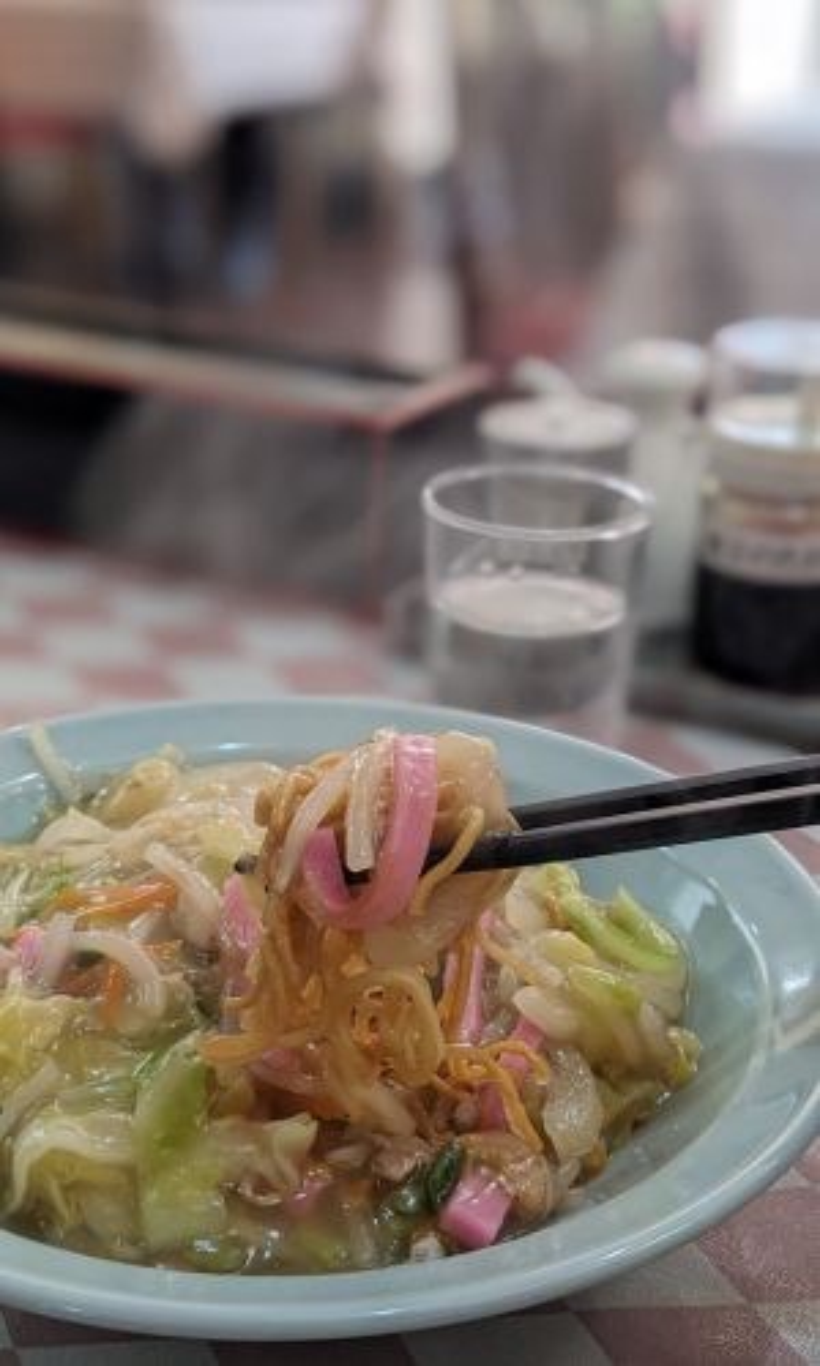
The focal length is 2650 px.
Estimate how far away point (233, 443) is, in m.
1.036
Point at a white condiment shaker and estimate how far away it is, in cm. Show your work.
Position in the image: (665, 463)
Opposite edges: (657, 340), (676, 626)
Size in pixels = sqrt((676 - 657)^2 + (626 - 340)^2) = 287 px
True size: about 10.4 cm
Distance from the camera = focal length * true size / size in pixels = 2650 * 10.4 / 287 = 96.0 cm
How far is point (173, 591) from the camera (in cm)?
102.6
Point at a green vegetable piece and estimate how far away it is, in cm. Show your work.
Position in the image: (176, 1151)
Opposite edges: (170, 1047), (181, 1244)
Size in pixels = sqrt((181 - 170)^2 + (1244 - 1047)^2) = 197 px
True size: about 4.2 cm
Distance from the camera = focal length * true size / size in pixels = 2650 * 4.2 / 197 = 56.5 cm
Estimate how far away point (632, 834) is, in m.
0.575
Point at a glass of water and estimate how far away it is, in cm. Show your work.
Position in the image: (534, 591)
Opposite edges: (517, 465), (556, 728)
Size in pixels = sqrt((556 - 517)^2 + (728 - 465)^2) = 266 px
True size: about 8.5 cm
Distance from the camera = focal length * true size / size in pixels = 2650 * 8.5 / 266 = 84.7 cm
